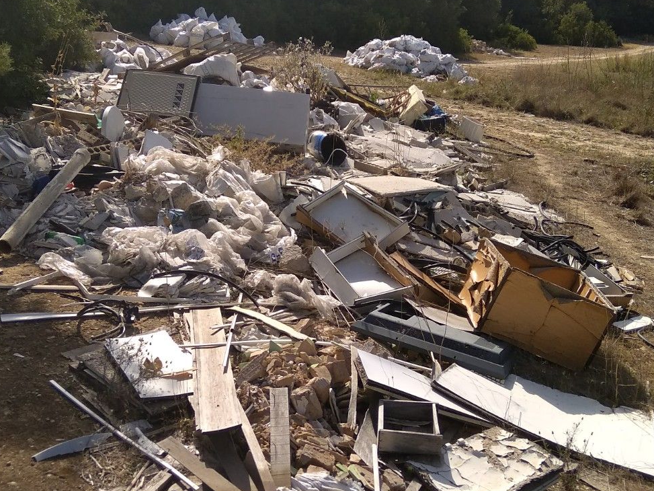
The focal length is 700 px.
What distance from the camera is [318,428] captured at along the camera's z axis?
4040 millimetres

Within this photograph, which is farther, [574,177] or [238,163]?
[574,177]

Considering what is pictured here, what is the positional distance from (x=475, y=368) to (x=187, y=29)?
15.2 meters

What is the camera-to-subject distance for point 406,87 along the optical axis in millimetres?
16006

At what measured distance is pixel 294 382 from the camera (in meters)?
4.20

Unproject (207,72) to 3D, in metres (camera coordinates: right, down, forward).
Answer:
(-1.59, -2.29, 9.15)

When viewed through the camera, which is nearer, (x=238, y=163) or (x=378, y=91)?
(x=238, y=163)

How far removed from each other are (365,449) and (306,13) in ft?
83.2

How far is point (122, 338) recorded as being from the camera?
441 cm

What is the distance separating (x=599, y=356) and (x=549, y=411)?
3.52ft

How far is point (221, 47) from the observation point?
13.3 metres

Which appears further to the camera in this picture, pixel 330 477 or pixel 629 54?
pixel 629 54

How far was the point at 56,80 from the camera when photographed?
10755 mm

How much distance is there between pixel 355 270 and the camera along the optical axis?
18.9 feet

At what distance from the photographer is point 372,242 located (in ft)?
19.3

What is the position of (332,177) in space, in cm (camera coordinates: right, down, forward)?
(6, -76, 778)

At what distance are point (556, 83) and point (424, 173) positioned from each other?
32.2 ft

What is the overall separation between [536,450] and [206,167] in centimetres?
401

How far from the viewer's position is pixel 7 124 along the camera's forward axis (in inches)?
296

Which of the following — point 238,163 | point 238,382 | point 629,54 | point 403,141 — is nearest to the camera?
point 238,382

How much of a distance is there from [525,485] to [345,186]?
11.3ft

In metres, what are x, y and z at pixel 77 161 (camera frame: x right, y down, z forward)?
(-2.36, -0.80, 6.51)

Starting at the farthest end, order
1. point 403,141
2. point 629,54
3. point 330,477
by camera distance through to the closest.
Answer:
point 629,54, point 403,141, point 330,477
